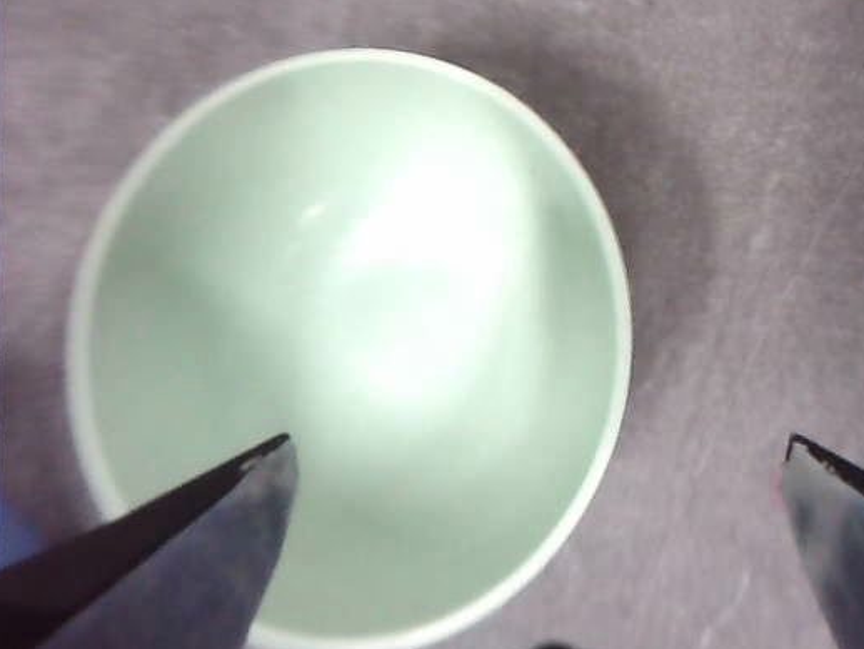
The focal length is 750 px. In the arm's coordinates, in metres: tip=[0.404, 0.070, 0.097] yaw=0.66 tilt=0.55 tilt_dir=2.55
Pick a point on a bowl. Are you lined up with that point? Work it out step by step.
Bowl: at (359, 257)
Going straight down, the gripper lands at: (593, 442)
Offset right in the picture ≈ -0.069 m
Offset up in the picture ≈ 0.053 m
Picture right, in the arm's axes = (cos(yaw), sin(yaw)) = (cos(0.66), sin(0.66)) = (0.790, 0.613)
Picture up, in the arm's axes = (-sin(yaw), cos(yaw)) = (-0.613, 0.790)
Move = offset right × picture right + offset up × picture up = -0.069 × (0.790, 0.613) + 0.053 × (-0.613, 0.790) = (-0.087, 0.000) m
New position = tip + move = (0.404, 0.070) + (-0.087, 0.000) = (0.317, 0.070) m
Length of the move = √((-0.087)² + 0.000²) = 0.087 m
Lined up (within 0.02 m)? 0.087 ≥ 0.02, so no
